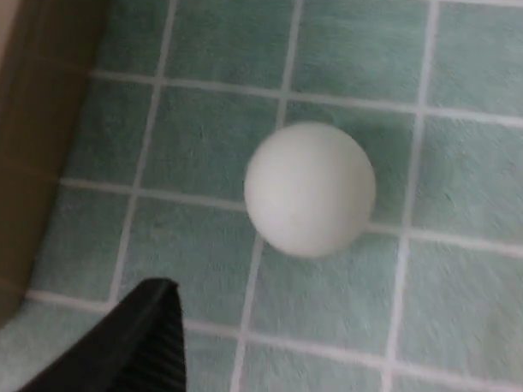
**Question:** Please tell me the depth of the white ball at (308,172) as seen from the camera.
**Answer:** 224 millimeters

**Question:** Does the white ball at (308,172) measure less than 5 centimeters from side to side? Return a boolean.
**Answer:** true

